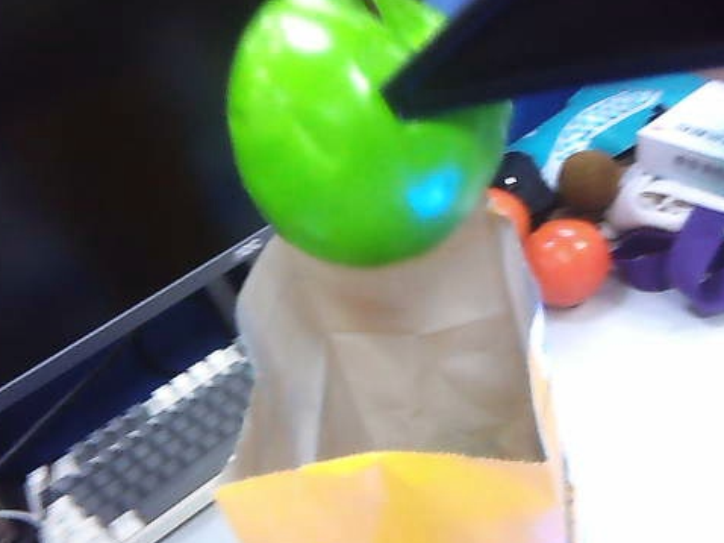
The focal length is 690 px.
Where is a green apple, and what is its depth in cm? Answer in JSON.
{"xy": [341, 123], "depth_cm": 16.6}
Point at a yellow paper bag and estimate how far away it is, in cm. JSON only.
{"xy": [396, 540], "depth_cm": 20.3}
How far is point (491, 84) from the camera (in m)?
0.155
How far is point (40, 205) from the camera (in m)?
0.460
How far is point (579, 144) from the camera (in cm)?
70.8
